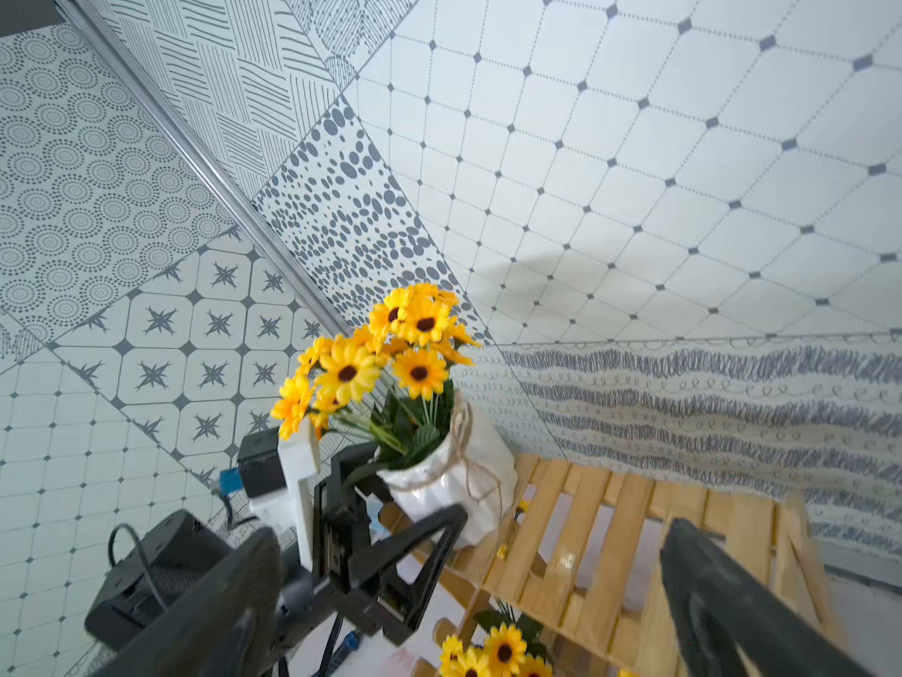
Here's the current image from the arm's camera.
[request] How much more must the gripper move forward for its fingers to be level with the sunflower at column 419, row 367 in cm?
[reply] about 15.7 cm
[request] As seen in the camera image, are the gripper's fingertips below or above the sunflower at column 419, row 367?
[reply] below
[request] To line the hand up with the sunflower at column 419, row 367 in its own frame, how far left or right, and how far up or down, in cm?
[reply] left by 3.3 cm, down by 5.6 cm
